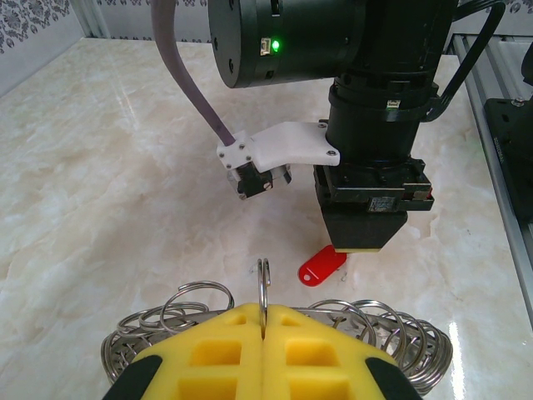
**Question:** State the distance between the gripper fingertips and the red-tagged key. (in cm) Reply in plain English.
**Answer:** That's about 19.6 centimetres.

